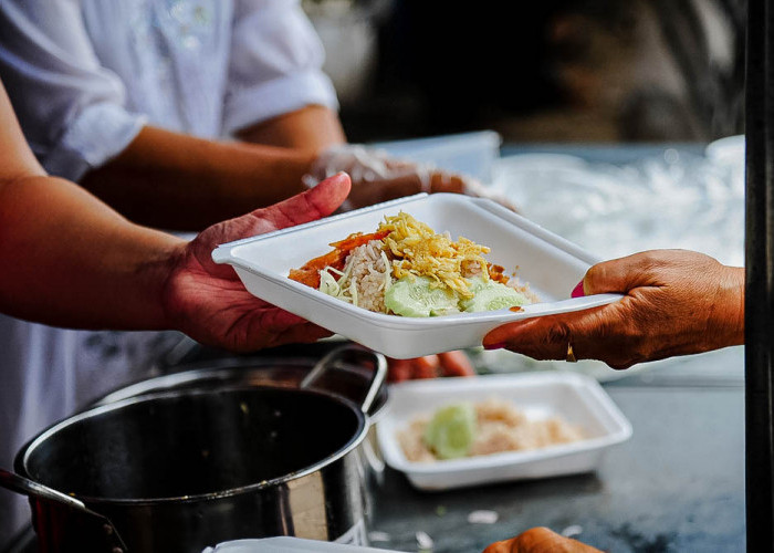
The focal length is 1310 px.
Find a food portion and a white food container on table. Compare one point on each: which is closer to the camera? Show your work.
Food portion: pixel (412, 273), depth ≈ 72.1 cm
White food container on table: pixel (526, 398), depth ≈ 115.9 cm
Comparison: 72.1 < 115.9
Closer to the camera: food portion
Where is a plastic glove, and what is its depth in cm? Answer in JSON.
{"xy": [389, 177], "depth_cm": 98.4}
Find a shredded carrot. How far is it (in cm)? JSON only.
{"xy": [332, 258], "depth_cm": 75.5}
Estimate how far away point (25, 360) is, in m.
1.135
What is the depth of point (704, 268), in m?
0.731
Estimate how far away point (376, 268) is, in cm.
73.5
